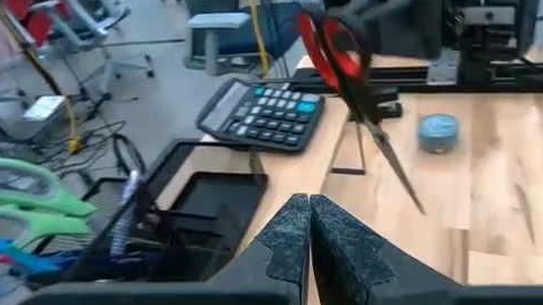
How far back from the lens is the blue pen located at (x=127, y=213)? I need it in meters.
Depth: 0.308 meters.
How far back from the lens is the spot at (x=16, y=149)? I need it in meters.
Depth: 2.447 meters.
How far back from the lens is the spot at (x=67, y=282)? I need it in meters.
Depth: 0.258 meters.
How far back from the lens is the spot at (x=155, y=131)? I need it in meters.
Depth: 2.263 meters.
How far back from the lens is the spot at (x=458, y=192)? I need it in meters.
Depth: 0.512 meters.
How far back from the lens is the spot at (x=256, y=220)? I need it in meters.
Depth: 0.376 meters.
